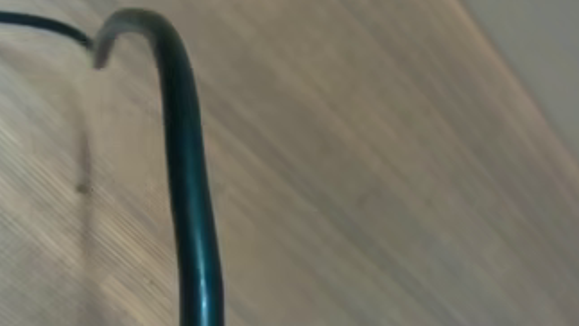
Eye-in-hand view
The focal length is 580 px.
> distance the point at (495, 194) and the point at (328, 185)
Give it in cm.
17.9 centimetres.
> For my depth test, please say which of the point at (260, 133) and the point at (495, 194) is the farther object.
The point at (495, 194).
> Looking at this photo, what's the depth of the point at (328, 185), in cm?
40.4 centimetres.
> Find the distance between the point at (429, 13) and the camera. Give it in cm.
49.4 centimetres.
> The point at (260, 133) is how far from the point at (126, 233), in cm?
11.2 centimetres.
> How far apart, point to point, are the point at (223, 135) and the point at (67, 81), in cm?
10.0 centimetres.
